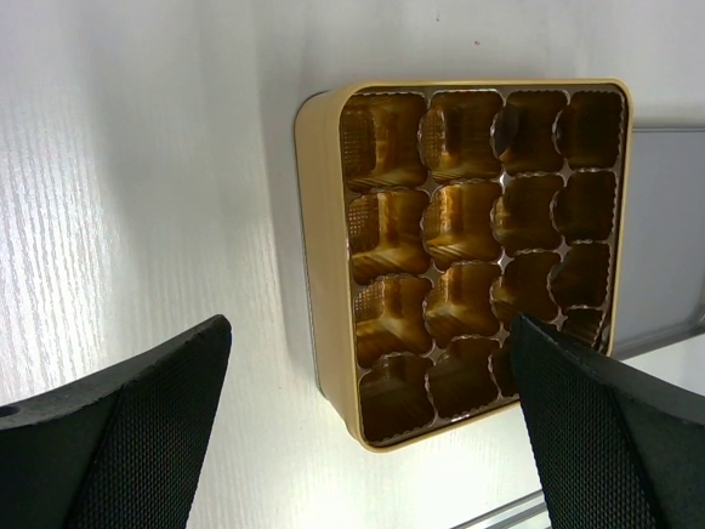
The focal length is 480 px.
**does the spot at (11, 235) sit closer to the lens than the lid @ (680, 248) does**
Yep.

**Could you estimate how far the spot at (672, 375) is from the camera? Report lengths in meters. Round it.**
Looks like 0.44 meters.

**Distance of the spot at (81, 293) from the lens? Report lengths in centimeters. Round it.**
It's roughly 22 centimeters from the lens.

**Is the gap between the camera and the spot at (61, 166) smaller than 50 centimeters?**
Yep.

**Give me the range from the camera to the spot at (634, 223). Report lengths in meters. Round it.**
0.37 meters, roughly.

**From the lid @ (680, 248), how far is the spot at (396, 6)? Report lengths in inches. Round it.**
It comes to 13 inches.

